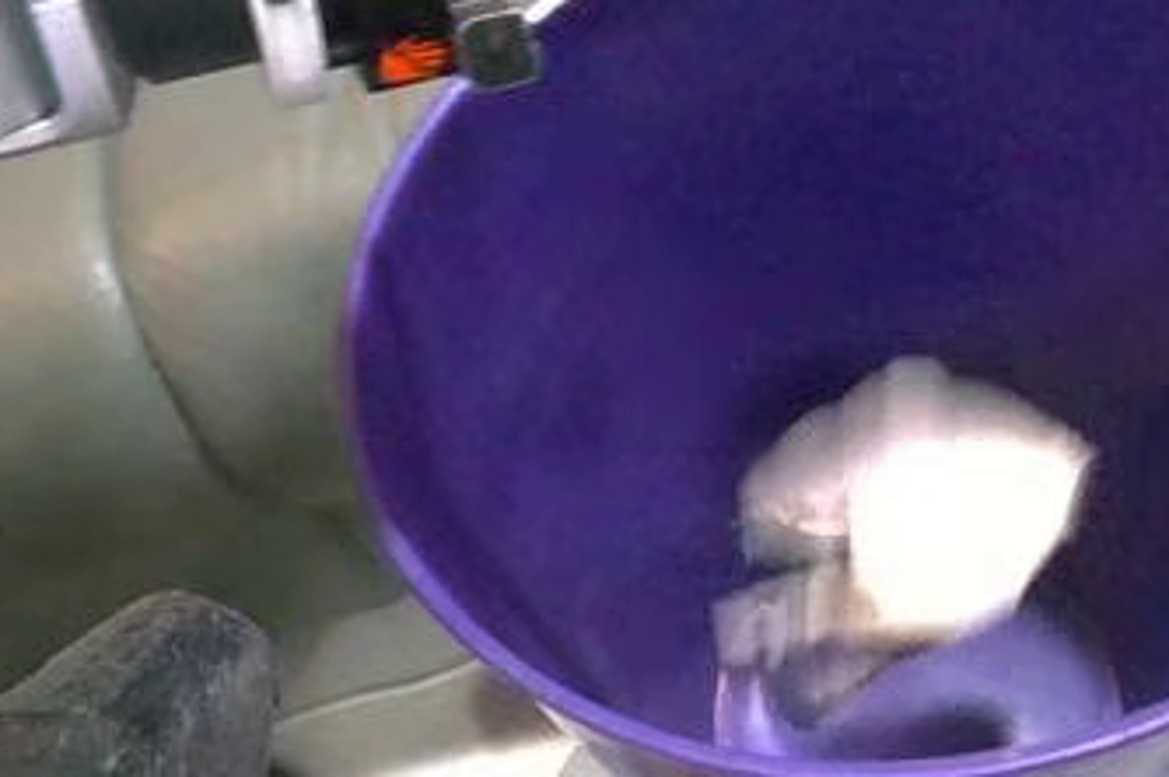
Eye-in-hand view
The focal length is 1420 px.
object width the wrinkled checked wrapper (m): 0.116
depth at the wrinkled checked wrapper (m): 0.527
